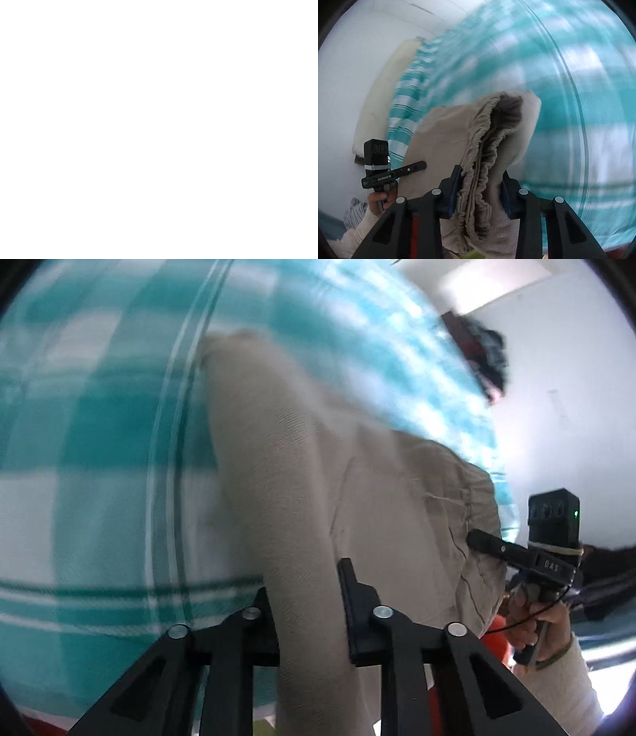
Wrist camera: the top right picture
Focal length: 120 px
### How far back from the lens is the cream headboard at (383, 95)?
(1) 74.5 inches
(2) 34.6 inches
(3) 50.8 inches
(2) 34.6 inches

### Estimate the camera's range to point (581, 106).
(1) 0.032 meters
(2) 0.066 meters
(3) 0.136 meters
(3) 0.136 meters

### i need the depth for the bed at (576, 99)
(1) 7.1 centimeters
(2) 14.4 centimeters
(2) 14.4 centimeters

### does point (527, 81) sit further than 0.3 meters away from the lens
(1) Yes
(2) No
(2) No

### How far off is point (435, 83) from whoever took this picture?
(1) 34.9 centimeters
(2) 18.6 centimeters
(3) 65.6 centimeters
(3) 65.6 centimeters

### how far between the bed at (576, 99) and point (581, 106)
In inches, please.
0.6 inches

